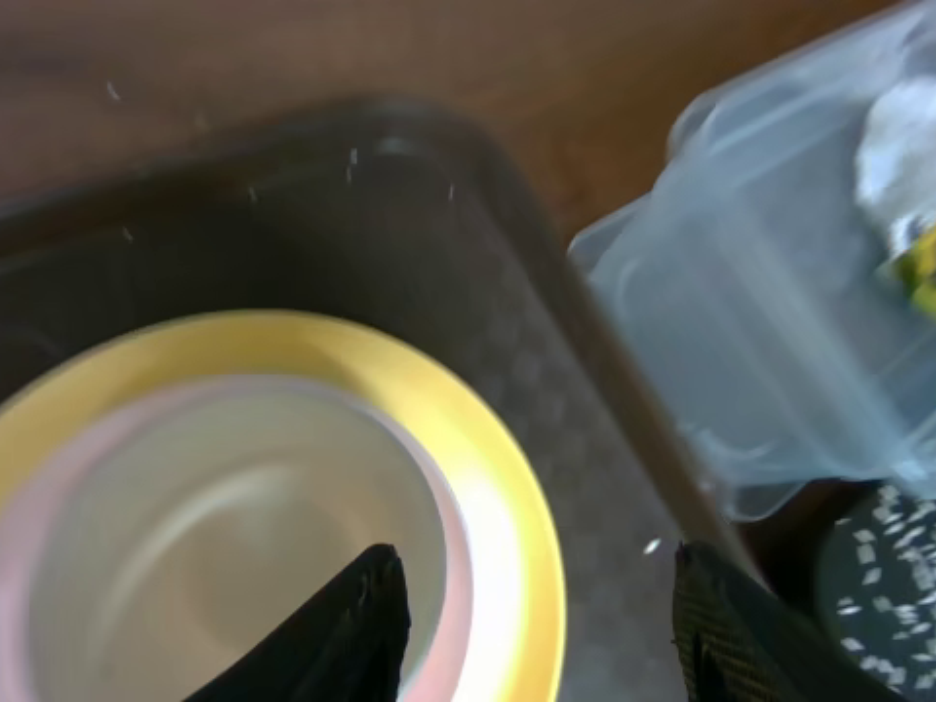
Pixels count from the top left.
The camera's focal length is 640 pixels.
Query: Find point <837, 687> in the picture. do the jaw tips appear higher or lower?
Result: The jaw tips are higher in the picture.
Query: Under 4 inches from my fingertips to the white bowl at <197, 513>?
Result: No.
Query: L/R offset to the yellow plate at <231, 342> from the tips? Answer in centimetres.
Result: For the yellow plate at <231, 342>: 10 centimetres left.
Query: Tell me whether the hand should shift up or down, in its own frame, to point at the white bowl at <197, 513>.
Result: The gripper should go down.
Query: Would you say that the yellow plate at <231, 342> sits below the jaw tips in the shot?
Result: No.
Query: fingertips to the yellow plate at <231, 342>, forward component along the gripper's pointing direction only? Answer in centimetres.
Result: Around 12 centimetres forward.
